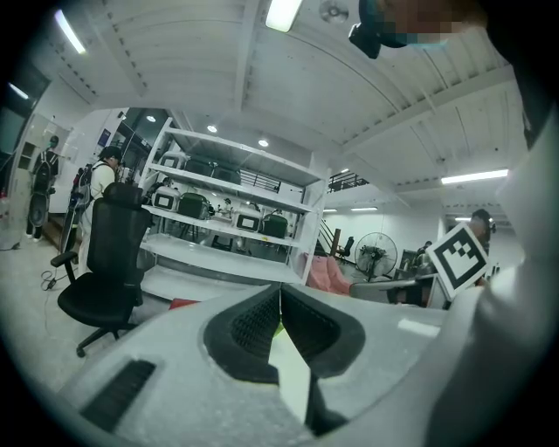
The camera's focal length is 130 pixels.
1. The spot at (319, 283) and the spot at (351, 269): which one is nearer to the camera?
the spot at (319, 283)
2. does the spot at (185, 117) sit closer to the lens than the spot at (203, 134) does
no
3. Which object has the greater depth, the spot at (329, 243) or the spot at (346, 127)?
the spot at (329, 243)
